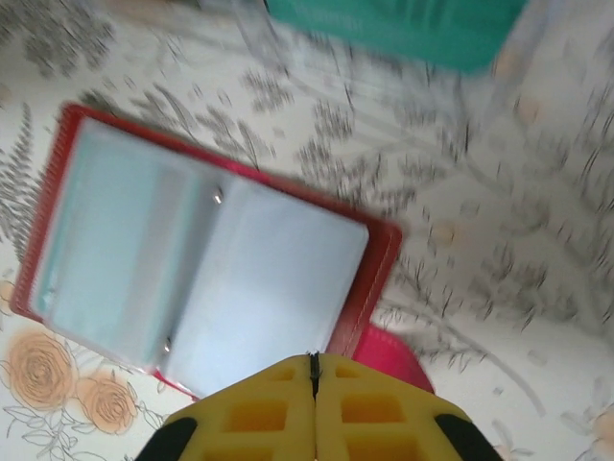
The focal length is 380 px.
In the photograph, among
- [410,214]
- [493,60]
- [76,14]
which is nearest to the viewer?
[493,60]

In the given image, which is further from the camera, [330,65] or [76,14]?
[76,14]

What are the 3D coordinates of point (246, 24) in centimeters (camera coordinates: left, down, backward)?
(2.7, -8.7, -15.8)

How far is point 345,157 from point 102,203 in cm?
10.7

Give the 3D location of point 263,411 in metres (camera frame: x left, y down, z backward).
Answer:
(0.009, 0.035, -0.072)

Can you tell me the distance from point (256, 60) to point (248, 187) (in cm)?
5.5

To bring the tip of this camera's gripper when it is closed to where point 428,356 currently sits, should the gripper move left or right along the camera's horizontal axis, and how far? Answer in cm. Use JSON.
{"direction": "right", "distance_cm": 4.6}

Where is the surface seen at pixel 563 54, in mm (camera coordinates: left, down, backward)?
(-93, -64, -136)

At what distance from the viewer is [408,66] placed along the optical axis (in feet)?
0.480

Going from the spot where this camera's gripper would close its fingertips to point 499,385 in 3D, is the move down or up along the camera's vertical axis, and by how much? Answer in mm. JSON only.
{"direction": "down", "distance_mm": 25}

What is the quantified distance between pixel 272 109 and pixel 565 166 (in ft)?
0.378

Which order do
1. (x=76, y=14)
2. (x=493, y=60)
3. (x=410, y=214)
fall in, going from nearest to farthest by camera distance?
1. (x=493, y=60)
2. (x=410, y=214)
3. (x=76, y=14)

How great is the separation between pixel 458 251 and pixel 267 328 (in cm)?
8.1

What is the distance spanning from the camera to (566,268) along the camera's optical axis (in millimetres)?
138

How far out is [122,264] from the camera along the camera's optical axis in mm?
162

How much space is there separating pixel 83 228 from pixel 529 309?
7.39 inches

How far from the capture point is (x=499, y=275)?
0.468 feet

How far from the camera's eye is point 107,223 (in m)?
0.162

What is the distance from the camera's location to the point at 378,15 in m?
0.126

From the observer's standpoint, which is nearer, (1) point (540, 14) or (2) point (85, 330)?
(1) point (540, 14)

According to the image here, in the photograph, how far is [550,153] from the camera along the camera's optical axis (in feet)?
0.452

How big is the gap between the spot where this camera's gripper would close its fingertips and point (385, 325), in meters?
0.065

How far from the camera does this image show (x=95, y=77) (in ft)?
0.570

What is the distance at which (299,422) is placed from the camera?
62 mm

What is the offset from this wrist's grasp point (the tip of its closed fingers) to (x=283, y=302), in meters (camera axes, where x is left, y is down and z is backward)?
(0.012, -0.007, -0.055)

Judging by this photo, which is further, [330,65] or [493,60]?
[330,65]

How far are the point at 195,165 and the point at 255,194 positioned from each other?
0.029 m
